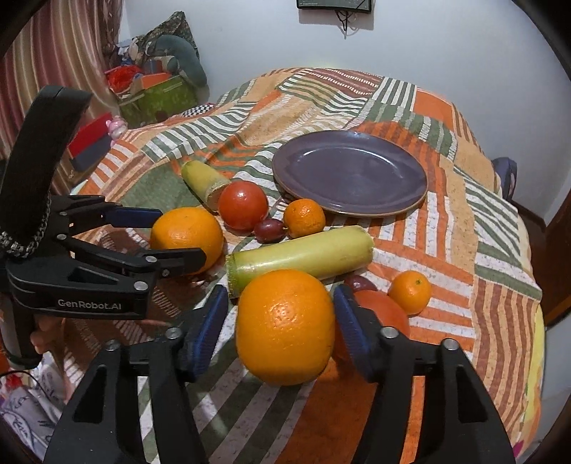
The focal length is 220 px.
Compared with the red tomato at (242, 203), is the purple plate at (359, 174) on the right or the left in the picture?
right
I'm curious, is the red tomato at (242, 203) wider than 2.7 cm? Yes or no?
yes
